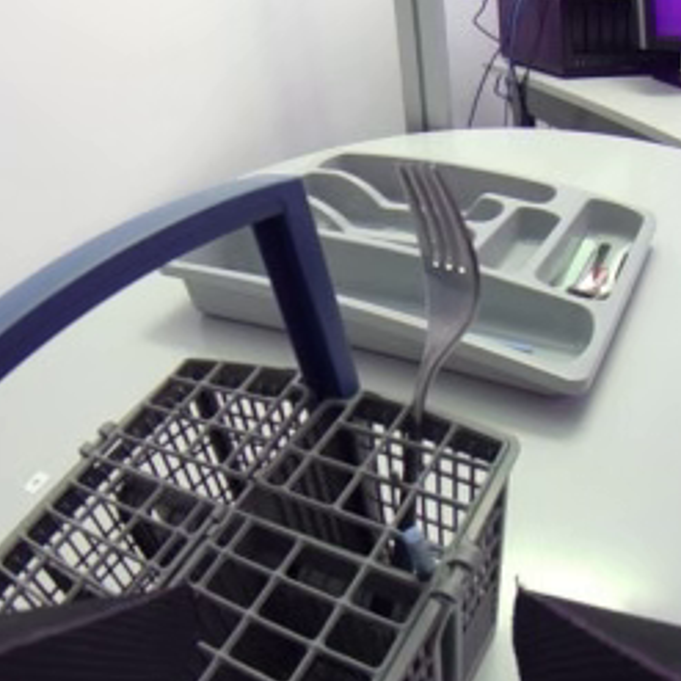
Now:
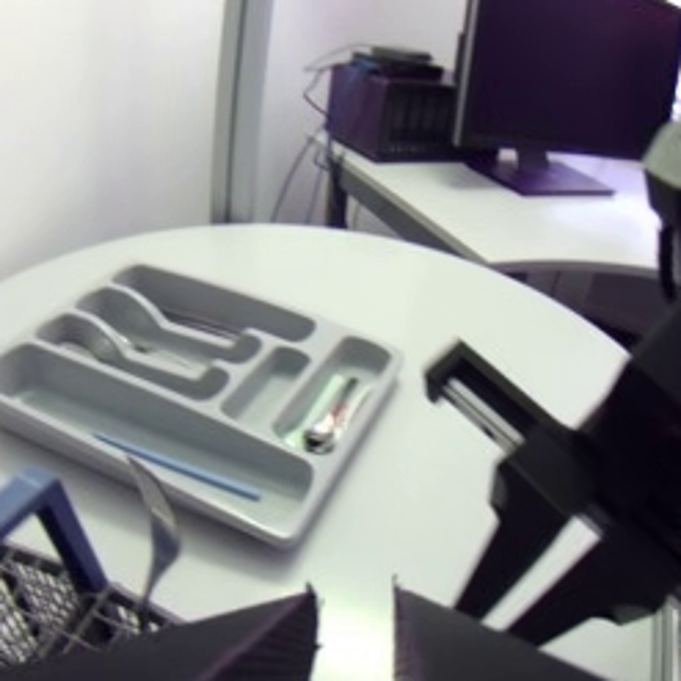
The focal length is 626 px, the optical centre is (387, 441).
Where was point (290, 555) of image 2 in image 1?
[583, 404]
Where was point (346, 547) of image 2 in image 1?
[638, 406]
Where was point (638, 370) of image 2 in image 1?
moved
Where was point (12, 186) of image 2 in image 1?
[190, 104]
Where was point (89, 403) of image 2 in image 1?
hidden
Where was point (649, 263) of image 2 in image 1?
out of view
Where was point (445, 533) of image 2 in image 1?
out of view
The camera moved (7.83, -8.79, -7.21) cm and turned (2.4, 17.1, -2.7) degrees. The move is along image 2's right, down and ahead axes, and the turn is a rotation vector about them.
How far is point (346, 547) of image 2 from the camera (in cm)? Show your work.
In image 1: (638, 406)
Lens distortion: too large to triangulate
Estimated depth ≈ 49.2 cm
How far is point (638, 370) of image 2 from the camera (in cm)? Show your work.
In image 1: it moved, so can't triangulate
Estimated depth ≈ 15.3 cm
